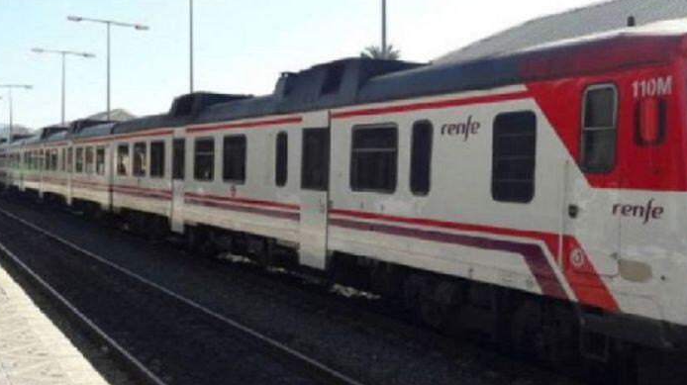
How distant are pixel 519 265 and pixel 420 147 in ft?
6.92

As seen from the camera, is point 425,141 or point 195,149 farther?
point 195,149

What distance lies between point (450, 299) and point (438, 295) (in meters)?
0.23

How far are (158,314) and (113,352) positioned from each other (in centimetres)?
234

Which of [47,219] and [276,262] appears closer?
[276,262]

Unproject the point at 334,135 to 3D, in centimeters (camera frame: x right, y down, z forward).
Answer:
(-12, -75, 1177)

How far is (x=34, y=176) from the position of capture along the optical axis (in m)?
37.5

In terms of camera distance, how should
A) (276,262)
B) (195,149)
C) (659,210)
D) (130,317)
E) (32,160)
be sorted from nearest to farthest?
(659,210) < (130,317) < (276,262) < (195,149) < (32,160)

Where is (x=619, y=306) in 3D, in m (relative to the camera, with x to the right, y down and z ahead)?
(2.16, 0.89, 6.93)

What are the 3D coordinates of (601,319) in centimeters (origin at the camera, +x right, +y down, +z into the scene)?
(207, 102, 712)

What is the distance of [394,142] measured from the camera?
1026 centimetres

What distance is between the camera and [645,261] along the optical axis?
21.7 feet

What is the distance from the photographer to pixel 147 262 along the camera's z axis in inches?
687

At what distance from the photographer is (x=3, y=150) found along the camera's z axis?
47913mm

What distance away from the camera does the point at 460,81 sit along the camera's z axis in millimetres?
9071

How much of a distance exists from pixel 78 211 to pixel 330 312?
71.3 ft

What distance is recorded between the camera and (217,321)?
11201mm

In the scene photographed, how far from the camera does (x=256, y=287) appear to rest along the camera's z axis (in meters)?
14.2

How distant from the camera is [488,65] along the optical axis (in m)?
8.70

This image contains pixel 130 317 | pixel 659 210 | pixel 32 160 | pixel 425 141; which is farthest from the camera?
pixel 32 160

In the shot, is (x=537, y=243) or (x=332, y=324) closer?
(x=537, y=243)

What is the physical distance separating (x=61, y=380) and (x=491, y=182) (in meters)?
4.20

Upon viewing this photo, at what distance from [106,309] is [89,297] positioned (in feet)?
3.78
